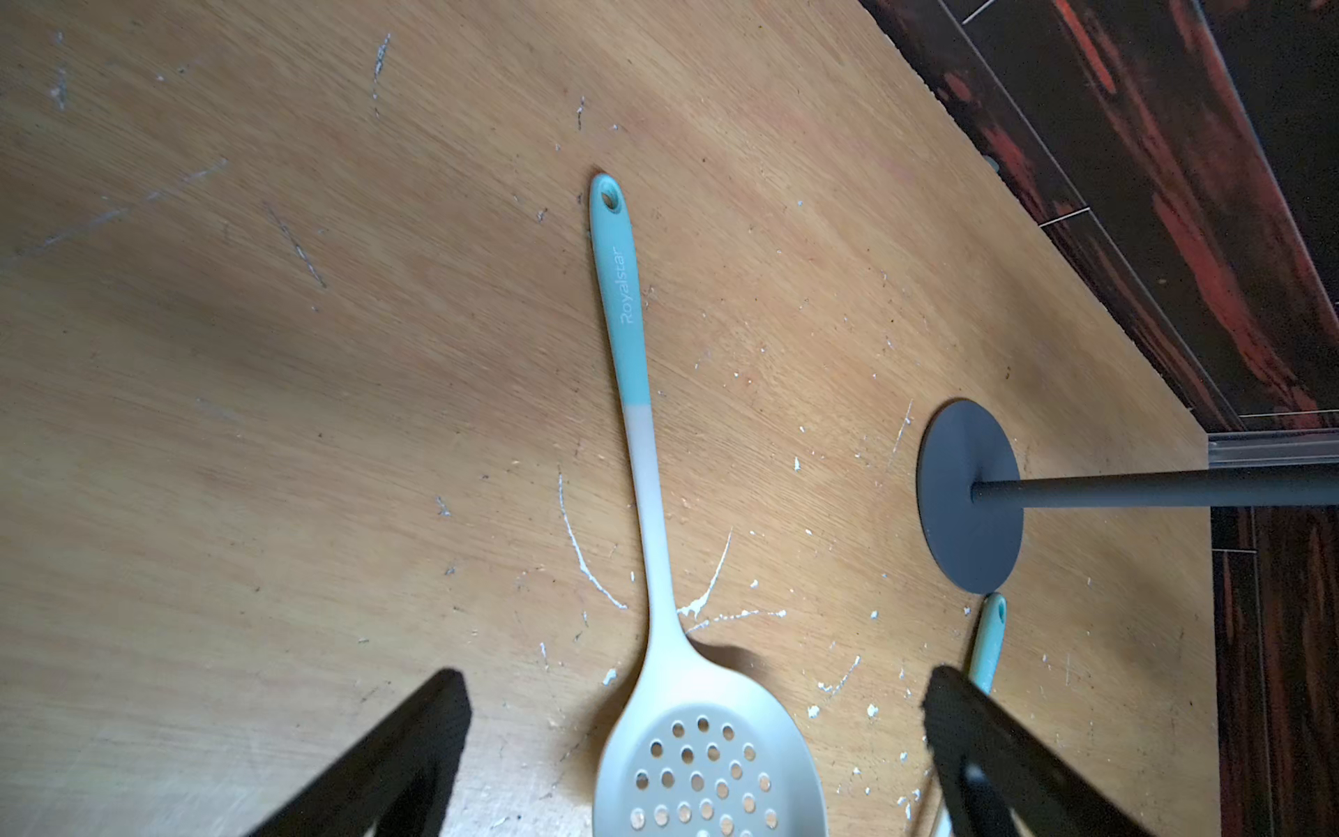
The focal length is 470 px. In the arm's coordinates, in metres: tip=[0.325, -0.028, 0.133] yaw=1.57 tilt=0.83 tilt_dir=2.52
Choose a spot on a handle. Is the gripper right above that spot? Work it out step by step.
Handle: at (611, 228)
Going straight down, the gripper lands at: (530, 598)
Offset right in the image ≈ 0.025 m
Offset up in the image ≈ 0.159 m
Image right, in the arm's axes = (cos(yaw), sin(yaw)) = (cos(1.57), sin(1.57)) = (0.001, 1.000)
Image up, in the arm's axes = (-sin(yaw), cos(yaw)) = (-1.000, 0.001)
Move = offset right × image right + offset up × image up = 0.025 × (0.001, 1.000) + 0.159 × (-1.000, 0.001) = (-0.159, 0.025) m
New position = tip + move = (0.325, -0.028) + (-0.159, 0.025) = (0.166, -0.003) m
Distance to move = √((-0.159)² + 0.025²) = 0.161 m
Lined up (within 0.02 m)? 0.161 ≥ 0.02, so no
